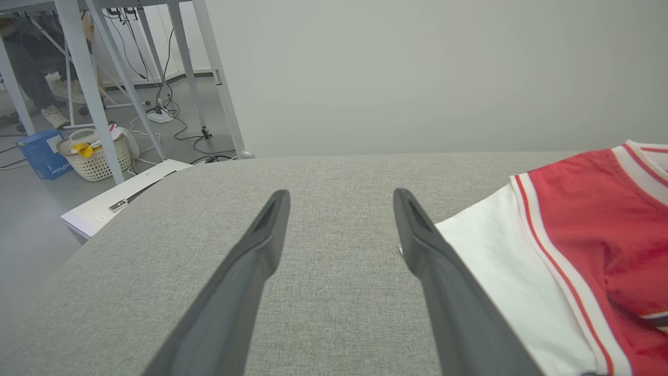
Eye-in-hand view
The estimated distance from the blue box seen at x=41, y=154 to the white sleeve seen at x=502, y=263 is one hundred fifty-two centimetres.
From the camera's viewpoint, the closer of the blue box seen at x=41, y=154 and pixel x=497, y=102 is pixel x=497, y=102.
Pixel x=58, y=180 is at a depth of one hundred three centimetres.
The image puts the white sleeve seen at x=502, y=263 at a depth of twenty-one centimetres.
Along the camera's viewing axis, pixel x=142, y=45 is one hundred eighty-four centimetres out.
